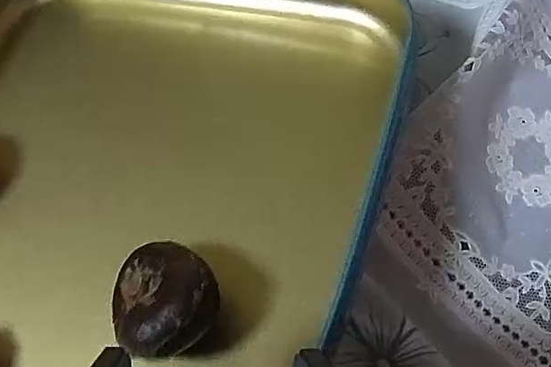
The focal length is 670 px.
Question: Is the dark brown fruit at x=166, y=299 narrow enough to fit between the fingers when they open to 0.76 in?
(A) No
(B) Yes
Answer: A

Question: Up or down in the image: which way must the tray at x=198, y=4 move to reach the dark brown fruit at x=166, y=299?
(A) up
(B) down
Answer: B

